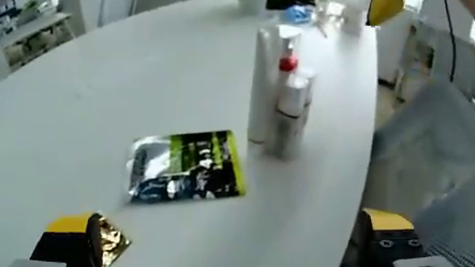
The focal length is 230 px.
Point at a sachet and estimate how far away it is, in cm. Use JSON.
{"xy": [183, 166], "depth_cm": 30.3}
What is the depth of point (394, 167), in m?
0.271
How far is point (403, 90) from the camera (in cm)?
151.7
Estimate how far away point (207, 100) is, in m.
0.428
